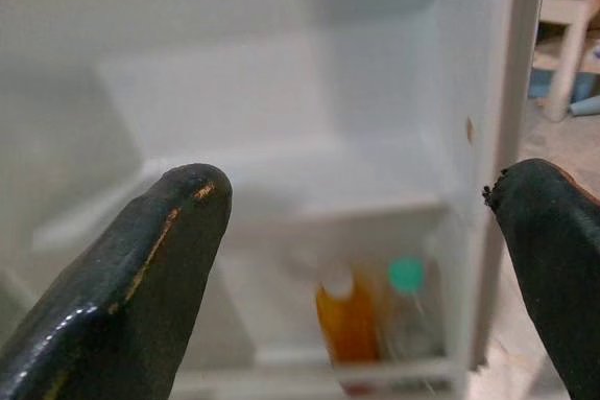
In this image, the depth of the bottle at 344,300 is roughly 38.2 centimetres.
The width of the white cap at 337,281 is 2.9 centimetres.
distance from the bottle at 344,300 to the green cap at 407,271 is roughly 7.4 centimetres
To fit around the bottle at 344,300, the fingers should spread 5.3 centimetres.
